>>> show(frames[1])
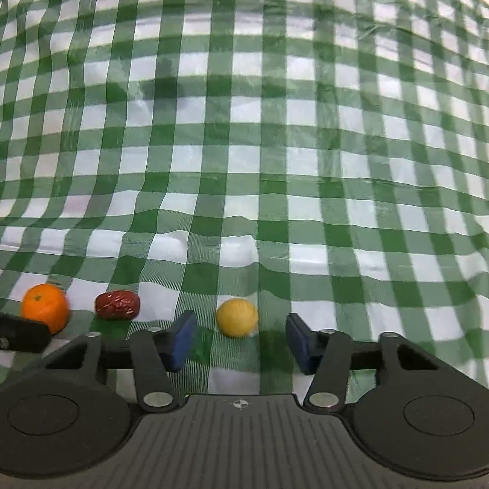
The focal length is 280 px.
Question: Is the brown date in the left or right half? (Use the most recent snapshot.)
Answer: left

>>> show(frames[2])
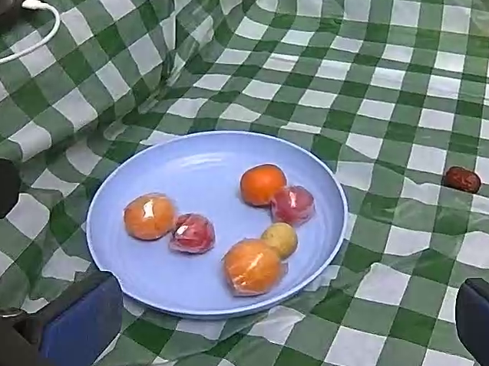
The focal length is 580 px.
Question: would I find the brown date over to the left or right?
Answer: right

